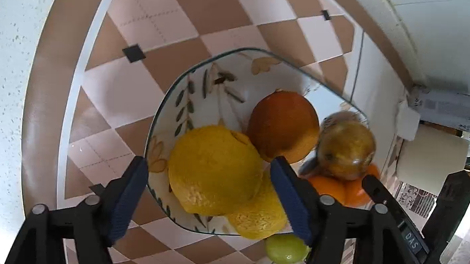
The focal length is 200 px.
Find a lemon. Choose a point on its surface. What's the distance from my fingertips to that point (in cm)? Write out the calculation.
Where the fingertips would meet: pixel (207, 157), depth ≈ 13.1 cm
Lemon: pixel (215, 166), depth ≈ 10.3 cm
Forward = object depth - fingertip depth = 10.3 - 13.1 = -2.8 cm
Right of the fingertips ≈ 0.4 cm
Down from the fingertips ≈ -0.2 cm
Straight-line distance = sqrt(forward^2 + right^2 + down^2) = sqrt((-2.8)^2 + 0.4^2 + (-0.2)^2) = 2.8 cm
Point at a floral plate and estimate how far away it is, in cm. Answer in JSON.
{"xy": [222, 89], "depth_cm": 15.2}
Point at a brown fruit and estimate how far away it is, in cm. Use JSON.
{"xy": [283, 126], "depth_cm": 12.2}
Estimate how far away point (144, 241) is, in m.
0.166
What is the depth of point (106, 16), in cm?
13.0
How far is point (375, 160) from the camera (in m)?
0.270
